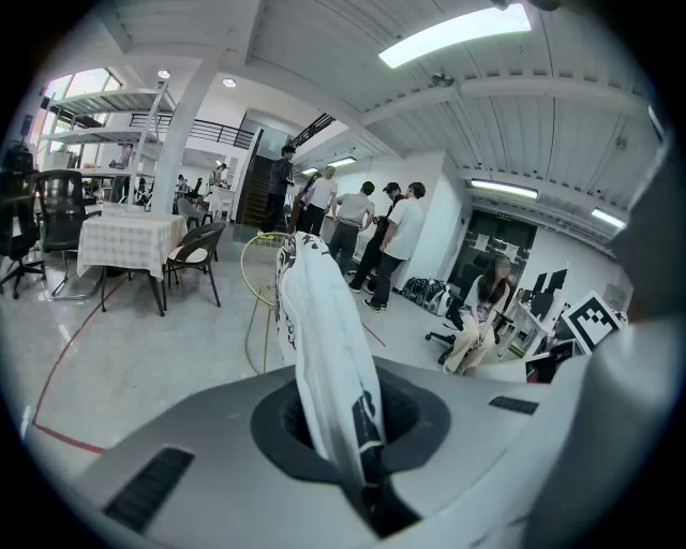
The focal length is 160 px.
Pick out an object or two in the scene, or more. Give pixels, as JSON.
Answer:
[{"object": "cushion", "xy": [322, 354]}]

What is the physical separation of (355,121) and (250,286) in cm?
288.0

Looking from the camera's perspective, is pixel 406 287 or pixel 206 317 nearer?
pixel 206 317

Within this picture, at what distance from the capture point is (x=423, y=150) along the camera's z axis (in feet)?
8.053

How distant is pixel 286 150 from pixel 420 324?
3308 mm

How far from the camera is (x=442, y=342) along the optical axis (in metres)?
1.605

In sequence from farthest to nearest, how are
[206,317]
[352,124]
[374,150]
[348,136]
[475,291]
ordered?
[374,150] → [348,136] → [352,124] → [475,291] → [206,317]

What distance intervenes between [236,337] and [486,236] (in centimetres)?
557.8

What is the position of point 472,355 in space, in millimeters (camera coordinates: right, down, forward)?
(1088, 707, 1041)

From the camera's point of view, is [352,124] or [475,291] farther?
[352,124]

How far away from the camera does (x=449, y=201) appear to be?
273.1 cm

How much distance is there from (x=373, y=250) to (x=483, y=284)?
4.710 ft

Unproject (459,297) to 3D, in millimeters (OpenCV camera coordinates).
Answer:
(1170, 265, 1393)

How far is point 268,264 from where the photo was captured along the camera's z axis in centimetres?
236.0

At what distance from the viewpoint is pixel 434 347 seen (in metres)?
1.480

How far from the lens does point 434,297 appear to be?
242.0cm

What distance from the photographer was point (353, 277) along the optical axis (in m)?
3.001

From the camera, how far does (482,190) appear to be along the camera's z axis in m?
2.770
